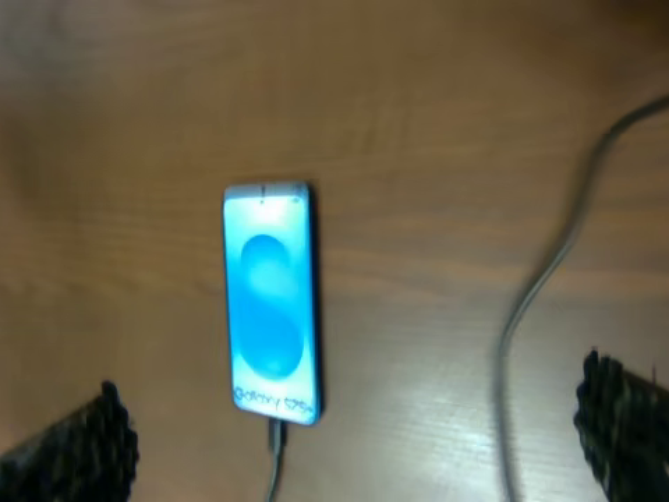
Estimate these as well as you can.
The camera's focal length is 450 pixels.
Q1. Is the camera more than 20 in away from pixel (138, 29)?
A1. no

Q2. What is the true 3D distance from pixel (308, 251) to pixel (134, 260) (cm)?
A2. 18.1 cm

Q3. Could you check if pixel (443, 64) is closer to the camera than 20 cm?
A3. no

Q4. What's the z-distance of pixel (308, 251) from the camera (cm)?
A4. 29.4 cm

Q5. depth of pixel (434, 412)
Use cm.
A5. 27.2 cm

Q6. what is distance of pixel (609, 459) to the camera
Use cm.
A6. 8.2 cm

